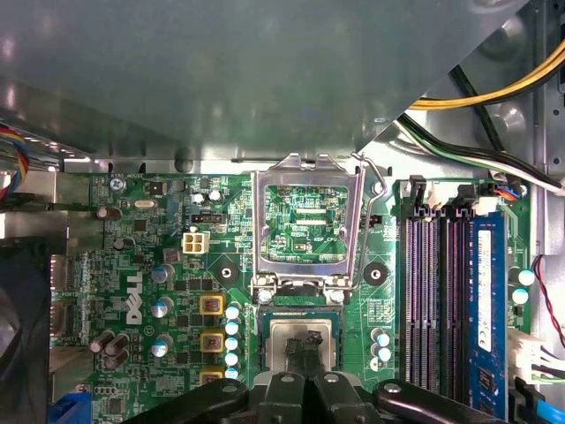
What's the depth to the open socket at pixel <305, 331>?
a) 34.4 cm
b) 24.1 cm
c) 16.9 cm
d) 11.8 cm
c

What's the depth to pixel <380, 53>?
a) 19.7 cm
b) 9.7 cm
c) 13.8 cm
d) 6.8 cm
d

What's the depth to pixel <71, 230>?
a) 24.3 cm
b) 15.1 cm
b

